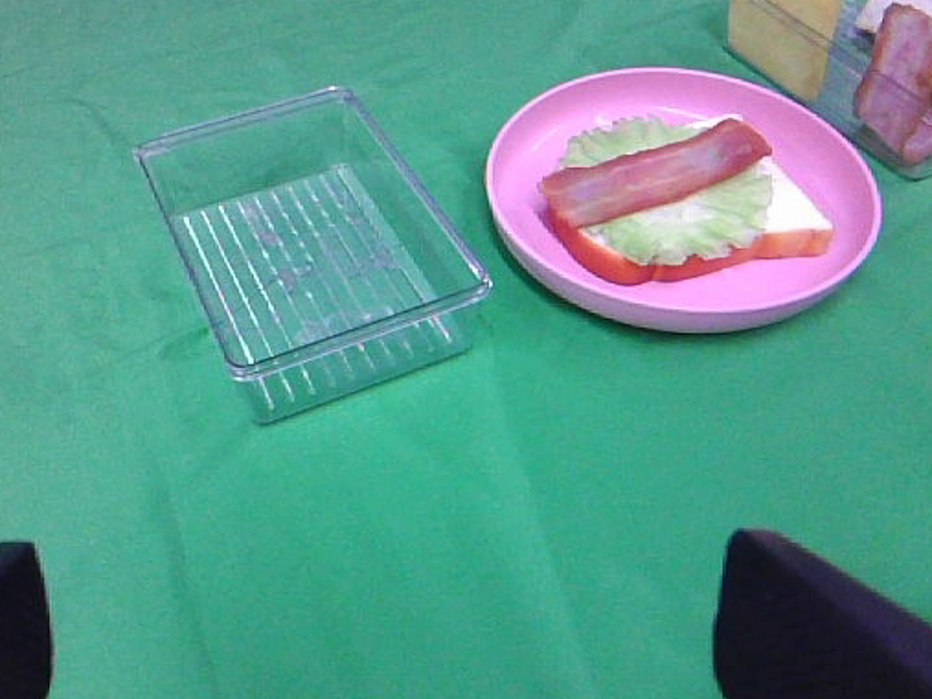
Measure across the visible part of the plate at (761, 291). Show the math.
Real size ≈ 20.6 cm
Edges: (488, 162), (874, 239)
Size in pixels = √((874 − 488)² + (239 − 162)²) = 394 px
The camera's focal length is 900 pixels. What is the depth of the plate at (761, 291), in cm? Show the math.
Distance = focal length × real size / size in pixels = 900 × 20.6 / 394 = 47.1 cm
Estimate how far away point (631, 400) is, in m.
0.445
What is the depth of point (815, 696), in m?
0.099
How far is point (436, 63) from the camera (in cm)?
64.3
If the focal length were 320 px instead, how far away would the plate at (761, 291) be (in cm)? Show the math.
Distance = focal length × real size / size in pixels = 320 × 20.6 / 394 = 16.7 cm
